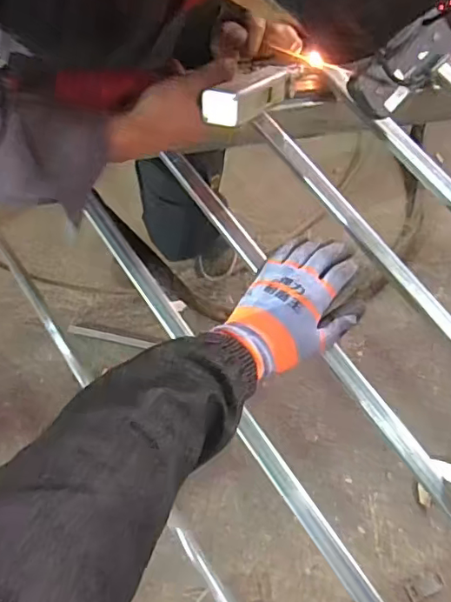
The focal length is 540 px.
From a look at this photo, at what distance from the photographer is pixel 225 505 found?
1.30 meters

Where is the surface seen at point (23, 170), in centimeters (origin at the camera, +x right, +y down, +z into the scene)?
(-18.0, -11.6, 47.4)

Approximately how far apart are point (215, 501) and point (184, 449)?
973mm

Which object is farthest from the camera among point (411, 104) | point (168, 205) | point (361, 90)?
point (411, 104)

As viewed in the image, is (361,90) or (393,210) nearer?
(361,90)

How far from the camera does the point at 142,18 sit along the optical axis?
0.54 metres

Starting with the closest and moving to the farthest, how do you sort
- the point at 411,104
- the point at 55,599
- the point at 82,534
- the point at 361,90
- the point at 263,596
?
1. the point at 55,599
2. the point at 82,534
3. the point at 361,90
4. the point at 263,596
5. the point at 411,104

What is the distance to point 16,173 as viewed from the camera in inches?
18.59

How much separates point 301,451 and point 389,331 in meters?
0.38

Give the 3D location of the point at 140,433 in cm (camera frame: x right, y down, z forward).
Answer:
(-5.8, 9.0, 37.6)

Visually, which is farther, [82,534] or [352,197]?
[352,197]

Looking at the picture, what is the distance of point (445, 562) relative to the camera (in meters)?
1.20

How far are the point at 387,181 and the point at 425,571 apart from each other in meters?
0.95

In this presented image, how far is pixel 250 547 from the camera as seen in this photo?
4.190 ft

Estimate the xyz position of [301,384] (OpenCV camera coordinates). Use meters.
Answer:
(0.192, 0.211, 1.371)

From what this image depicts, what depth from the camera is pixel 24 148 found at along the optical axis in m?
0.47

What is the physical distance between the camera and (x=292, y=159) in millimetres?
637

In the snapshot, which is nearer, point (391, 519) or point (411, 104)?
point (391, 519)

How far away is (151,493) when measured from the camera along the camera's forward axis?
362 mm

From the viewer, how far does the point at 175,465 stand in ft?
1.27

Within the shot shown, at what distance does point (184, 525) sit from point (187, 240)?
2.193 feet

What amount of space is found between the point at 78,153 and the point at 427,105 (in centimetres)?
122.0

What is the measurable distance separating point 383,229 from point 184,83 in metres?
1.05
